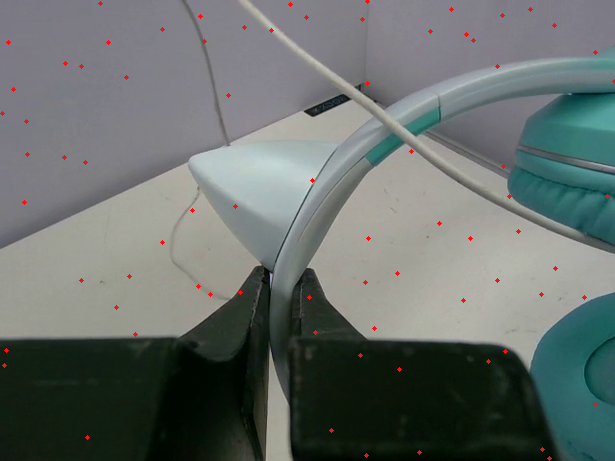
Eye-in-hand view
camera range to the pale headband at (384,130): 107 millimetres
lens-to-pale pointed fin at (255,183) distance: 127 millimetres
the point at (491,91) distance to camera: 104 millimetres
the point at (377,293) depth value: 480 millimetres
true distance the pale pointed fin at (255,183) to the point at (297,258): 29 millimetres
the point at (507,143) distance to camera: 648 millimetres
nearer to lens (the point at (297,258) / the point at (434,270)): the point at (297,258)
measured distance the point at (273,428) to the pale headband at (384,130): 361 millimetres
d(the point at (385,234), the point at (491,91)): 450 millimetres
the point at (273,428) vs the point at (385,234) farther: the point at (385,234)
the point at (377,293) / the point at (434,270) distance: 84 millimetres
